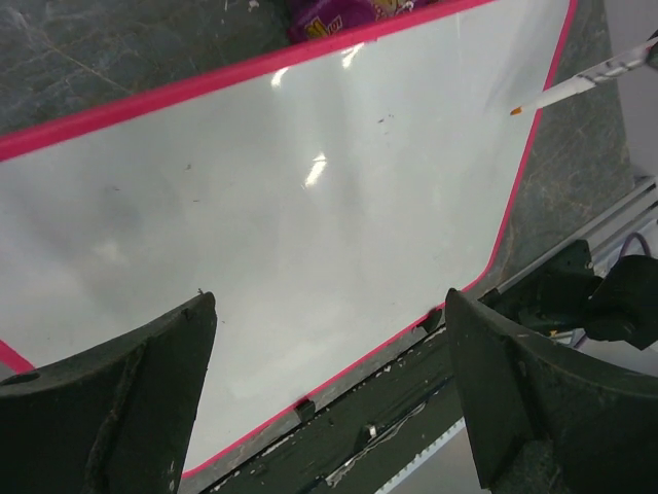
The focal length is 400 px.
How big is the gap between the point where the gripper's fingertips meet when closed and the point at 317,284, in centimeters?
10.8

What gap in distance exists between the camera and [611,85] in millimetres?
567

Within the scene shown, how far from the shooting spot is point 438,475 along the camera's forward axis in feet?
1.50

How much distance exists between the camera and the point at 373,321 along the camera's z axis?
33.5cm

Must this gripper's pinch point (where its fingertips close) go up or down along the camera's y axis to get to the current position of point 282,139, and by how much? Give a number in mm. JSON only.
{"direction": "up", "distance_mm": 68}

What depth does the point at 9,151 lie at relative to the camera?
0.408ft

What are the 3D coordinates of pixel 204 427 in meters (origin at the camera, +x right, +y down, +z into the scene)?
(-0.092, 0.125, 0.280)

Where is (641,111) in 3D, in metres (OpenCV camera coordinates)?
(0.449, -0.200, 0.585)

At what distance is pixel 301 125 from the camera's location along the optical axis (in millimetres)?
180

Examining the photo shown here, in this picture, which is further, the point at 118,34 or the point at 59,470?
the point at 118,34

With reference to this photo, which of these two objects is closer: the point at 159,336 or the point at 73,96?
the point at 159,336

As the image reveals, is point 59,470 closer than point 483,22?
Yes

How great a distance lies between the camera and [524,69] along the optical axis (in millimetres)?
255

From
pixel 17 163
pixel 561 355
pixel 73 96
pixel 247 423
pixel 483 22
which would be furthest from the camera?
pixel 247 423

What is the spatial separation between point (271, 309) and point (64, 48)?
0.23m

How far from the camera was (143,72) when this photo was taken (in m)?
0.29

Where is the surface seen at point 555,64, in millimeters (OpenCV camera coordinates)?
(150, -125, 272)

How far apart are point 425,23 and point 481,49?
2.06 inches

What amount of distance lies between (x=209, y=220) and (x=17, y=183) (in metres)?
0.07

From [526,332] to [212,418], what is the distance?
24.3 cm

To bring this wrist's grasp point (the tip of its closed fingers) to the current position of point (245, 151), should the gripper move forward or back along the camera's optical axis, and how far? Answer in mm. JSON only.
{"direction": "forward", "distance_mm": 23}

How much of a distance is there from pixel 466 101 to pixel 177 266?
0.19 meters

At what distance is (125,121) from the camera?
0.14 meters

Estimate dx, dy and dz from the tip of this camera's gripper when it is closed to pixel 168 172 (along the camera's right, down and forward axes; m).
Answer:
(-0.063, -0.049, 0.009)

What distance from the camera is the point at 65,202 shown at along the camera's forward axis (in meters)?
0.14

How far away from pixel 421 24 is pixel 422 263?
185mm

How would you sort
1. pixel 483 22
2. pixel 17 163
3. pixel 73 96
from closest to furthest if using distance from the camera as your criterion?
pixel 17 163, pixel 483 22, pixel 73 96
